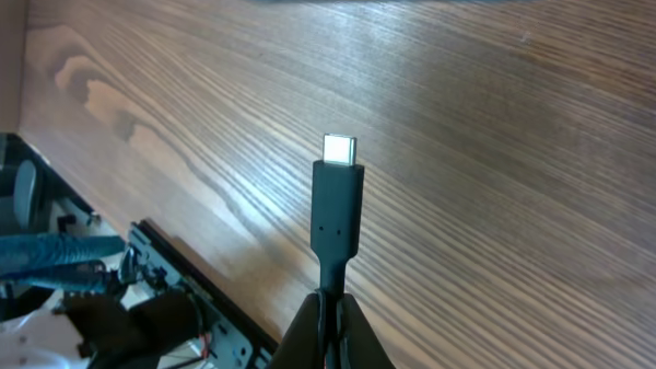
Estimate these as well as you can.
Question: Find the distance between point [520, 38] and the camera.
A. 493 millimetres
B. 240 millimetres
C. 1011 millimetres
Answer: B.

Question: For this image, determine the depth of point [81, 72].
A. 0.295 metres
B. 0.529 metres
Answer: B.

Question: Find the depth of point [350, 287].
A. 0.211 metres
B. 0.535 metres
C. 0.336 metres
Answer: C.

